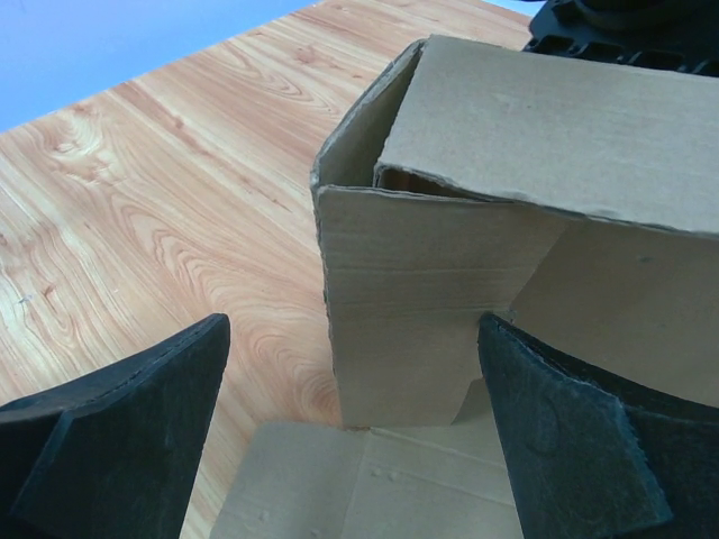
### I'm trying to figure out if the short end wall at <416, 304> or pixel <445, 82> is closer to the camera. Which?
pixel <445, 82>

